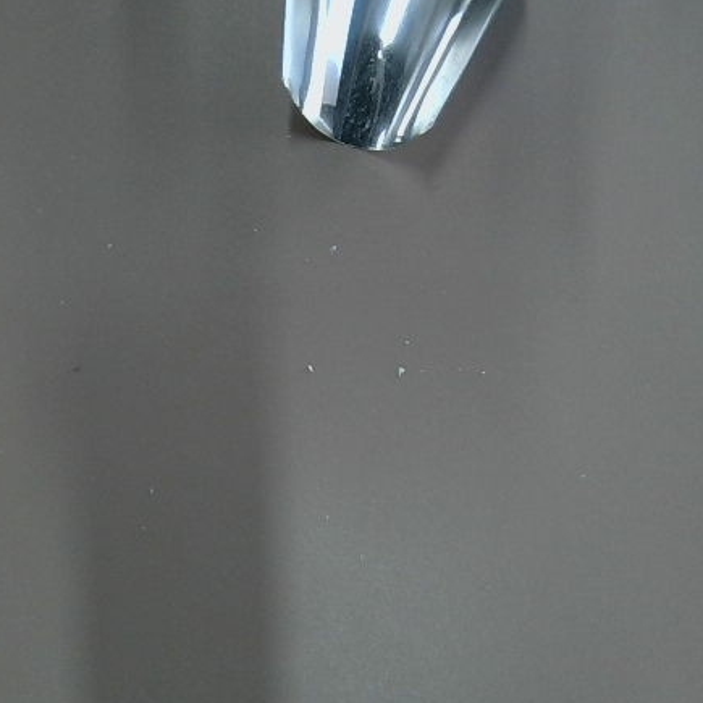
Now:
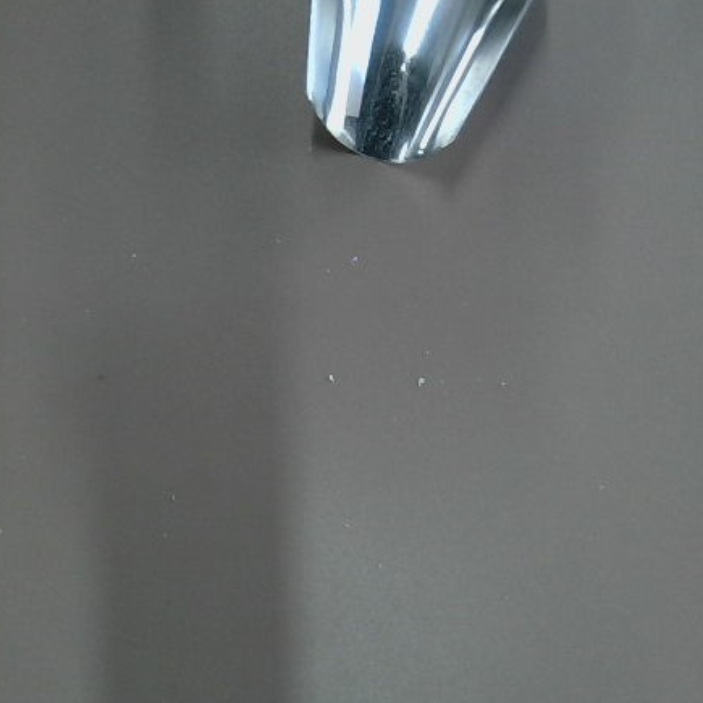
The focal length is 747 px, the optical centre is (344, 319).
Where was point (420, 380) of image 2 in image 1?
[400, 370]
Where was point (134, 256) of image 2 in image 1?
[110, 246]
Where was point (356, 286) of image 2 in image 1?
[335, 276]
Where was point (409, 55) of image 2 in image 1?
[386, 42]
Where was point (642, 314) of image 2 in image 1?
[622, 301]
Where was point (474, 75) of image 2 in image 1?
[451, 61]
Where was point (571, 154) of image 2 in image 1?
[550, 141]
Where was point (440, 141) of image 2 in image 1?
[418, 128]
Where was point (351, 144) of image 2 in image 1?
[328, 132]
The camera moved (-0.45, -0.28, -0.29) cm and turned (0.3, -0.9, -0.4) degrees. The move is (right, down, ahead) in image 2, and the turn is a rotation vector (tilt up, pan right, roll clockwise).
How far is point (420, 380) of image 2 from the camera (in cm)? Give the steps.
In image 1: (400, 370)
Lens distortion: small
With the camera's turn undone = (400, 370) rotated by (-0.3, 0.9, 0.4) degrees = (411, 374)
Parallax in x = 411 − 420 = -9 px, too small to triangulate
Estimated depth ≈ 34.2 cm
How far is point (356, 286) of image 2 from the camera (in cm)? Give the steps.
In image 1: (335, 276)
Lens distortion: small
With the camera's turn undone = (335, 276) rotated by (-0.3, 0.9, 0.4) degrees = (347, 280)
Parallax in x = 347 − 356 = -9 px, too small to triangulate
Estimated depth ≈ 34.3 cm
